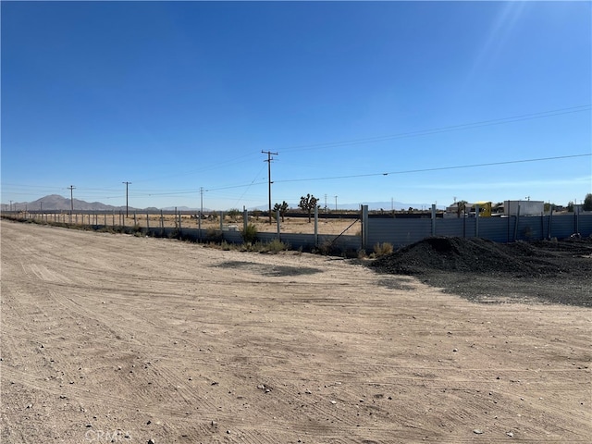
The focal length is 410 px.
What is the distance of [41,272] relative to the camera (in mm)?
13984

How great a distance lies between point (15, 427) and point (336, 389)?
10.6 feet

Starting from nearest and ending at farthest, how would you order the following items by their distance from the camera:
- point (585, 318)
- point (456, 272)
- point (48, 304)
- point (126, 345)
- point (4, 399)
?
point (4, 399), point (126, 345), point (585, 318), point (48, 304), point (456, 272)

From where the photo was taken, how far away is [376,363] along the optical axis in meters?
5.38

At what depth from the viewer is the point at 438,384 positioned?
15.5ft

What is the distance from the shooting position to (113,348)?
6125 mm

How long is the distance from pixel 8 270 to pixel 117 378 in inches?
490

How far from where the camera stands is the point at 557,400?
433 centimetres

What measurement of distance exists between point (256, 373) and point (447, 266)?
1040 cm

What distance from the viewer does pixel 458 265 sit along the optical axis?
13.9 m

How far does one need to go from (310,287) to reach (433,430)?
7.47 meters

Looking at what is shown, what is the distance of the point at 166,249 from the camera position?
74.2 ft

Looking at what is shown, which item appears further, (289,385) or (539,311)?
(539,311)

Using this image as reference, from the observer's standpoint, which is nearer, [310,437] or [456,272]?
[310,437]

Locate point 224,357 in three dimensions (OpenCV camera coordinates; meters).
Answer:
(-1.00, 1.90, 5.68)

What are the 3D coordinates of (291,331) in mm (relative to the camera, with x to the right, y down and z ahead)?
(-71, 1860, 6895)

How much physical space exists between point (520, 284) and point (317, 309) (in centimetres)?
632

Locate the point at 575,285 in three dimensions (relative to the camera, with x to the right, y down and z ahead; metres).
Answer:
(7.49, 1.70, 10.88)

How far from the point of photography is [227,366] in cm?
534

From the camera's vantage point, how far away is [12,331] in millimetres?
7023

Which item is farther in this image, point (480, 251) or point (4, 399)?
point (480, 251)

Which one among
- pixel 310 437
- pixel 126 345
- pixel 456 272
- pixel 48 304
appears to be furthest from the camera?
pixel 456 272

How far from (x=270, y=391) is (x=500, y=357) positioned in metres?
3.23
